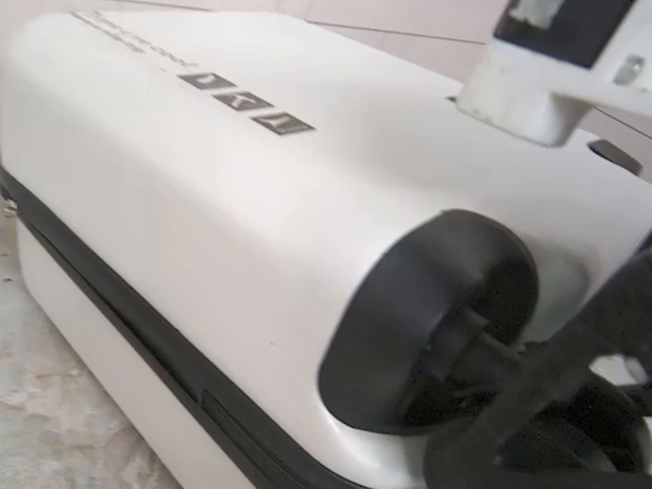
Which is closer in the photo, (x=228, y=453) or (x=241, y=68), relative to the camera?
(x=228, y=453)

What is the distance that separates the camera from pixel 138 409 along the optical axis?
0.312 m

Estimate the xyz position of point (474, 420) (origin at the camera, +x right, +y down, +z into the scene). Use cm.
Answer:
(4.8, 5.7, 19.1)

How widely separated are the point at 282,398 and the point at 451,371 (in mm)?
66

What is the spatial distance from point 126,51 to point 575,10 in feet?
0.690

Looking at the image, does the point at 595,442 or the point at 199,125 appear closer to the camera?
the point at 595,442

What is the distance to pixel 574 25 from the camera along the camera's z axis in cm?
19.2

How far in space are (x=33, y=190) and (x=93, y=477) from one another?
0.188 m

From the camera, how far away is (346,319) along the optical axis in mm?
198

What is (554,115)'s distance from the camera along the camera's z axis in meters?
0.204

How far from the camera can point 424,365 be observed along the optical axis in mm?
205

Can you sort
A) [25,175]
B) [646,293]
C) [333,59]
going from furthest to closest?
1. [333,59]
2. [25,175]
3. [646,293]

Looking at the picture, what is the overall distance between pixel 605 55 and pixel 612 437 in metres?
0.105

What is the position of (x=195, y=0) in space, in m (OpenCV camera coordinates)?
(-0.119, -0.199, 0.478)

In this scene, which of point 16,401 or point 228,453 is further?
point 16,401

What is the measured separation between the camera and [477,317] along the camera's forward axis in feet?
0.683

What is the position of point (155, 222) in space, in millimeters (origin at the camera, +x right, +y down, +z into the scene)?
(-84, -10, 248)

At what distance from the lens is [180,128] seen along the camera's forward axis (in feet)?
0.799

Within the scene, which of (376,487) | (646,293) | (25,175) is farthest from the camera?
(25,175)

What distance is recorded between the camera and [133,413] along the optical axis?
32.0 cm

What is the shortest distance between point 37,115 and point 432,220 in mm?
243

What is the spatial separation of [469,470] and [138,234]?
0.582 ft

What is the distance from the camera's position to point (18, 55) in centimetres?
31.2
